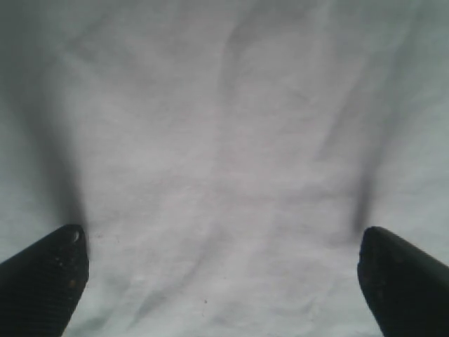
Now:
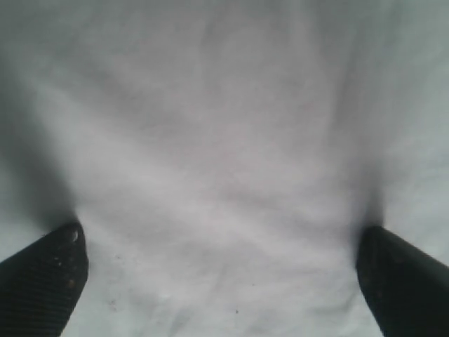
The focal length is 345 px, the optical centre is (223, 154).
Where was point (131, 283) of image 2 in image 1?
[108, 262]
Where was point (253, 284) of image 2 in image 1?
[226, 277]
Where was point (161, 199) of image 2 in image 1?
[155, 183]
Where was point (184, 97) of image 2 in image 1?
[197, 90]
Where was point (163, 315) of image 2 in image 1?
[134, 297]
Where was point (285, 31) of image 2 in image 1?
[302, 50]
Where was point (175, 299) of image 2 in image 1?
[149, 282]
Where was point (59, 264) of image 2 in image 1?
on the gripper
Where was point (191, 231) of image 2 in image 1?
[178, 219]
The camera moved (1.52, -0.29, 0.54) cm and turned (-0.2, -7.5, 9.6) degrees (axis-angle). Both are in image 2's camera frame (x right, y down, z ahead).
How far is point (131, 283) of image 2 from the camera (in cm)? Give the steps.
Match in image 1: (108, 262)
Lens distortion: small
Corrected for the turn = (108, 262) rotated by (0.2, 7.5, -9.6) degrees = (175, 271)
Parallax in x = 175 - 131 = 44 px
Pixels from centre = 175 - 223 = -48 px
Depth = (focal length * move right - pixels from centre * move ahead) / parallax = (345 * 1.52 - (-48) * 0.54) / 44 = (524.4 - (-25.92)) / 44 = 550.32 / 44 = 12.5 cm
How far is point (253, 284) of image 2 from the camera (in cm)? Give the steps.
Match in image 1: (226, 277)
Lens distortion: small
Corrected for the turn = (226, 277) rotated by (0.2, 7.5, -9.6) degrees = (292, 271)
Parallax in x = 292 - 253 = 39 px
Pixels from centre = 292 - 223 = 69 px
Depth = (focal length * move right - pixels from centre * move ahead) / parallax = (345 * 1.52 - 69 * 0.54) / 39 = (524.4 - 37.26) / 39 = 487.14 / 39 = 12.5 cm
